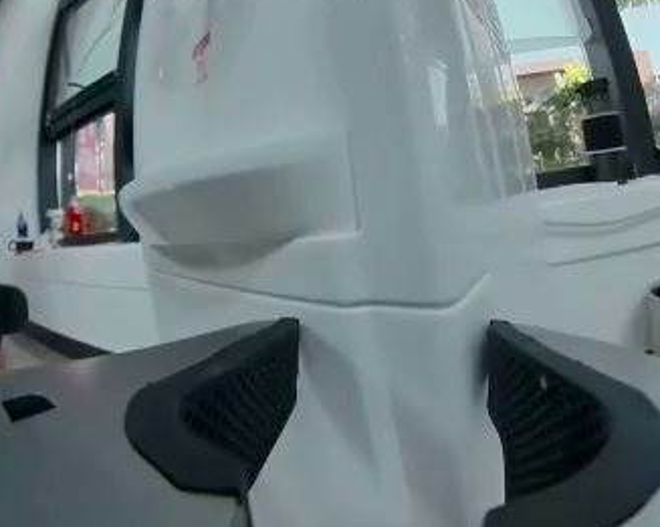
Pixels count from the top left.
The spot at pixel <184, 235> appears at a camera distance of 145 millimeters.
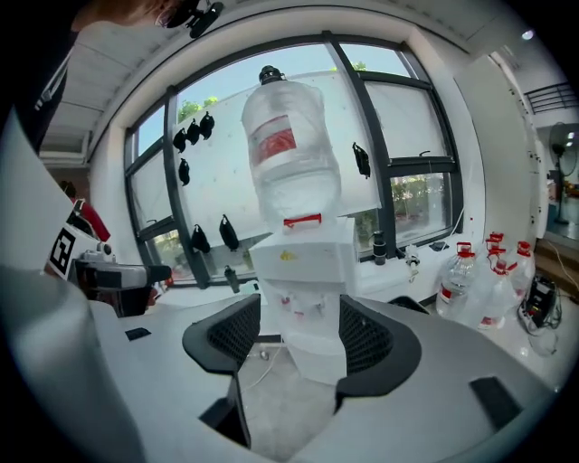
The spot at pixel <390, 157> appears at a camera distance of 824 millimeters.
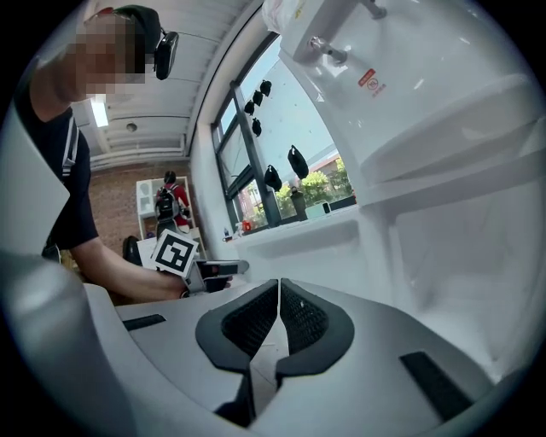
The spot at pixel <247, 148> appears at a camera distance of 1272 millimeters.
